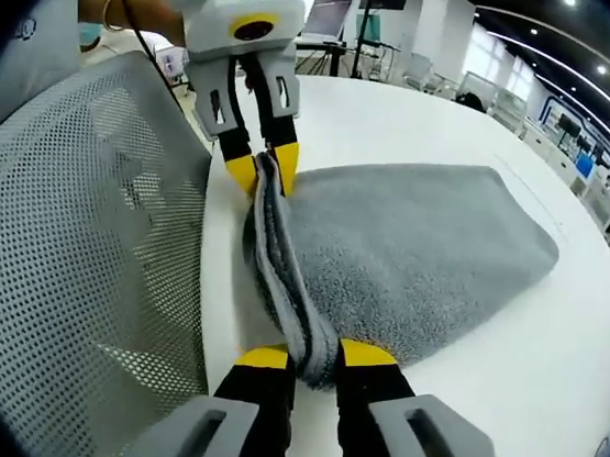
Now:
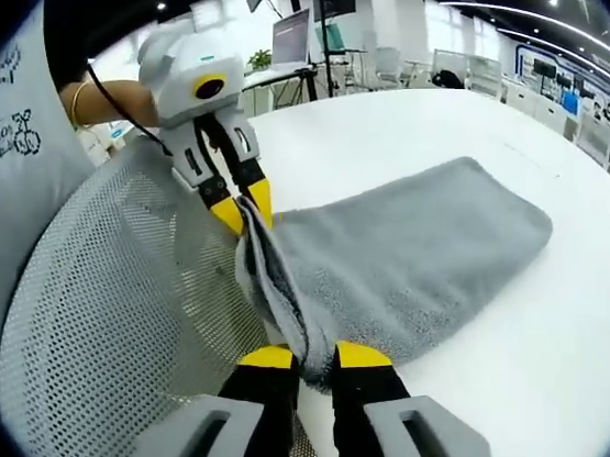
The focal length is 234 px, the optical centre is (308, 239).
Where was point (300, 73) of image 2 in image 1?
[328, 46]
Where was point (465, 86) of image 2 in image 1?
[487, 113]
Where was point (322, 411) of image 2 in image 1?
hidden
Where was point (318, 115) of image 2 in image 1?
[333, 90]
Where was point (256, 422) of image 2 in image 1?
on the gripper
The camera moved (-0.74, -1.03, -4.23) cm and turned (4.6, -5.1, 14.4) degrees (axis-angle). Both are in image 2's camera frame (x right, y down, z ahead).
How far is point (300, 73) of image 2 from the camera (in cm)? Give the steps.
In image 1: (328, 46)
Lens distortion: too large to triangulate
Estimated depth ≈ 66.1 cm
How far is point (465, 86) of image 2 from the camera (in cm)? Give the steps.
In image 1: (487, 113)
Lens distortion: too large to triangulate
Estimated depth ≈ 165.4 cm
